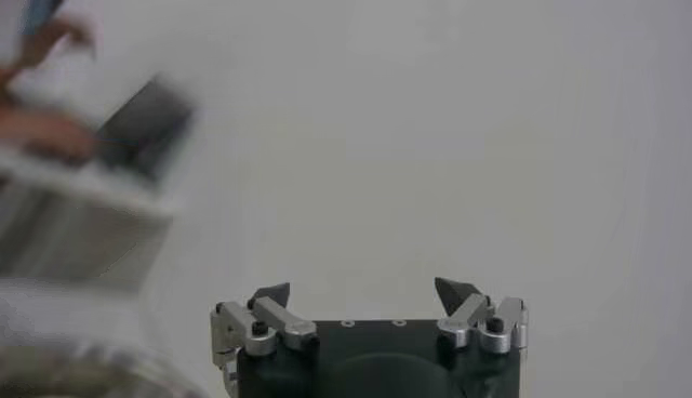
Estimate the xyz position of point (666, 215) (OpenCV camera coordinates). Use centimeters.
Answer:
(33.6, 1.1, 37.2)

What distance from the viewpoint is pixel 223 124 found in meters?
0.910

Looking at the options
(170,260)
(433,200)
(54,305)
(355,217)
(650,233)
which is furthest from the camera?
(170,260)

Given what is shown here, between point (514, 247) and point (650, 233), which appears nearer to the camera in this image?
point (650, 233)

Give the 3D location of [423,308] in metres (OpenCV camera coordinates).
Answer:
(0.102, 0.142, 0.489)

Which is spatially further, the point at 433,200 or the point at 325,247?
the point at 325,247

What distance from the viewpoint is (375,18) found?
0.720 meters

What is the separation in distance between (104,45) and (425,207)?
1227 millimetres

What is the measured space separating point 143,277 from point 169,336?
19.9cm

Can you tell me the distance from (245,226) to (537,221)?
0.544 meters

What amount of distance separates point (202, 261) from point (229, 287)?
113 millimetres

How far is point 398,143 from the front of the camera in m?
0.596

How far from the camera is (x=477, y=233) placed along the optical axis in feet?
1.571

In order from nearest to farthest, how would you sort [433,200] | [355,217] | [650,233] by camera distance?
[650,233] → [433,200] → [355,217]

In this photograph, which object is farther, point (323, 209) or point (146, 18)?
point (146, 18)

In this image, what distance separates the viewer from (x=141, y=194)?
862 millimetres

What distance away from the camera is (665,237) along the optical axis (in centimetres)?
36.7

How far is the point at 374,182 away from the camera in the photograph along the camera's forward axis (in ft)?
1.971

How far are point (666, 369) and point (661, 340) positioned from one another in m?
0.026

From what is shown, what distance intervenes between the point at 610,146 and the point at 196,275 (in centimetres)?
77.2

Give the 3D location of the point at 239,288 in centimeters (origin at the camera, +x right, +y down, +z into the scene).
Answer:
(-21.5, 16.2, 70.1)

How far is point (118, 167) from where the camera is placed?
0.908 metres

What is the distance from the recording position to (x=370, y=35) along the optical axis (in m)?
0.712
